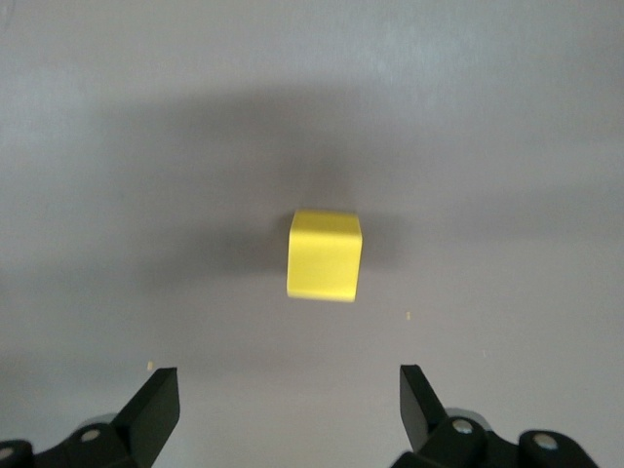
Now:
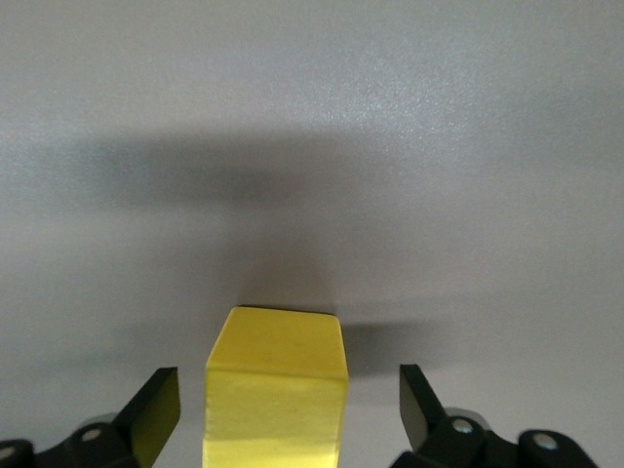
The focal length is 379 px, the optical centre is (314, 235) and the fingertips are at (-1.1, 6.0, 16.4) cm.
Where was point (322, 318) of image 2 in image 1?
[348, 213]
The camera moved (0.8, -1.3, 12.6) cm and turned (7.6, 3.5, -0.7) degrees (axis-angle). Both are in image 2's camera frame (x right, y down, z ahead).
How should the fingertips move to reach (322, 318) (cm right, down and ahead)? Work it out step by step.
Same point in image 1: (348, 213)
Lens distortion: small
Without the rotation = (348, 213) rotated by (-7.6, -3.5, 0.7) degrees = (325, 264)
Parallax in y = 264 - 318 = -54 px
Pixels from centre = 264 - 235 = 29 px
Depth = (focal length * move down - pixels from centre * move ahead) / parallax = (379 * (-1.3) - 29 * 12.6) / (-54) = (-492.7 - 365.4) / (-54) = -858.1 / (-54) = 15.9 cm
Right of the camera = (x - centre x) * depth / focal length = (322 - 314) * 15.9 / 379 = 0.3 cm
Down from the camera = (y - centre y) * depth / focal length = (318 - 235) * 15.9 / 379 = 3.5 cm
Offset = (right, down, depth) - fingertips = (0.3, 3.5, 15.9) - (-1.1, 6.0, 16.4) = (1.4, -2.5, -0.5) cm
Between the fingers? no
